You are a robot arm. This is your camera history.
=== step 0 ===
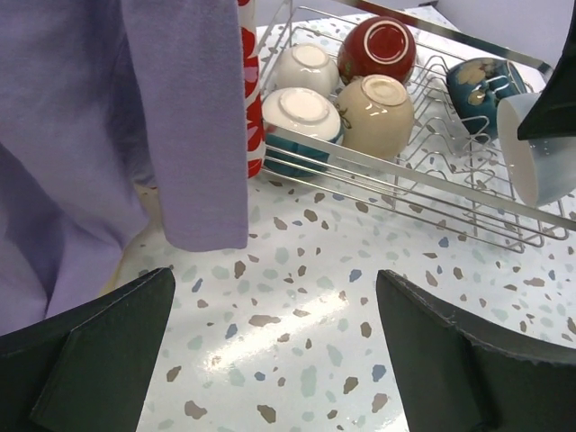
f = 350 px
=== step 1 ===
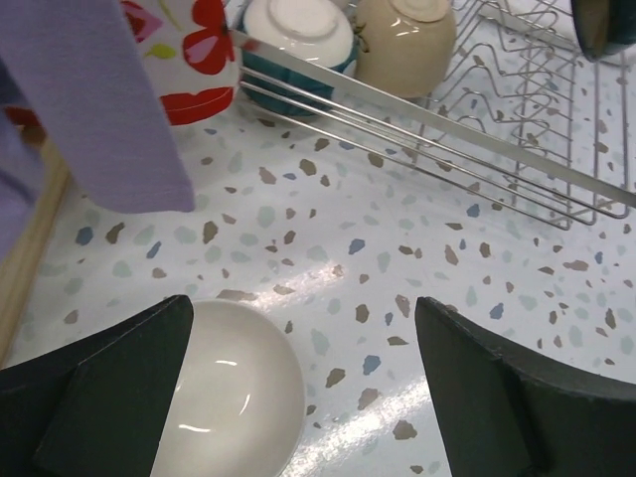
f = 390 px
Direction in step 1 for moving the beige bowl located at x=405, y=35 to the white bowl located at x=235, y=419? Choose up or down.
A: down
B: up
A: down
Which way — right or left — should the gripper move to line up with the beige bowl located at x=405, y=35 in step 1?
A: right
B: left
A: right
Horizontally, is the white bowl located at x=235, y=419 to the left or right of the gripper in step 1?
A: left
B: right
A: left
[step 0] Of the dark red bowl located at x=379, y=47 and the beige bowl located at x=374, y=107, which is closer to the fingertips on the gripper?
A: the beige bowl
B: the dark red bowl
A: the beige bowl
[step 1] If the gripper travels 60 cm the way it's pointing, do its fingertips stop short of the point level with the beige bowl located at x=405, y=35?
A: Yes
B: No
B: No
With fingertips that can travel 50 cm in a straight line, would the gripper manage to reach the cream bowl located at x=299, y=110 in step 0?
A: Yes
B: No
A: Yes
